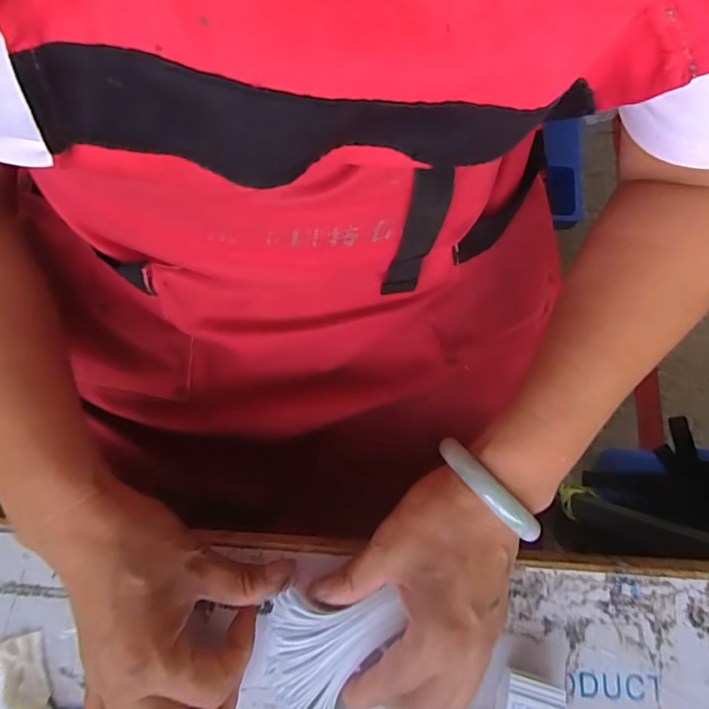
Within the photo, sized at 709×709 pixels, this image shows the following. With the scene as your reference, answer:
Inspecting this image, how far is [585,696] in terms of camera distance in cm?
30.2

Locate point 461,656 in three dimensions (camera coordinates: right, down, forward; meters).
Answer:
(0.051, 0.137, 0.244)

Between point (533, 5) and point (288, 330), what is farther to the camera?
point (288, 330)

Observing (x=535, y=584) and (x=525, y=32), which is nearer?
(x=525, y=32)

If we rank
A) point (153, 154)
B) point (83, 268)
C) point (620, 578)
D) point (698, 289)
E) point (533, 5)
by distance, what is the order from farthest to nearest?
point (83, 268)
point (620, 578)
point (698, 289)
point (153, 154)
point (533, 5)

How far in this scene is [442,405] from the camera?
1.202 ft

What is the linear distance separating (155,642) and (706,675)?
0.305 m

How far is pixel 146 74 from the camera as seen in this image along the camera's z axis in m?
0.165

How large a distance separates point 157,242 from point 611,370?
26.2cm

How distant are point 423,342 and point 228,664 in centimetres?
21.9

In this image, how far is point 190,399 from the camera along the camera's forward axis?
394 millimetres

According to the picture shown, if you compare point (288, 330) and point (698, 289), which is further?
point (288, 330)

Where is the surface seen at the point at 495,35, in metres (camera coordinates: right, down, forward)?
(0.049, -0.111, 0.154)

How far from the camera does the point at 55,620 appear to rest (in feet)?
1.092

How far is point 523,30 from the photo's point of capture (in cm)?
15.5

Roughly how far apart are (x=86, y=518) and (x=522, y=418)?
233mm

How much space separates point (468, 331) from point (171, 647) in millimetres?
255

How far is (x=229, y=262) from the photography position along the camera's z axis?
0.290m

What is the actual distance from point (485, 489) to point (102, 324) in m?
0.287

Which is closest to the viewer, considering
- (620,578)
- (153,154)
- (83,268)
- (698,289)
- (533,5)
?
(533,5)

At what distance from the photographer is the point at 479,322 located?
1.187 feet

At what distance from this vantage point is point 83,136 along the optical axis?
0.195 metres

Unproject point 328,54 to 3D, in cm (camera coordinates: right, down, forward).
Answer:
(-0.9, -10.1, 15.2)
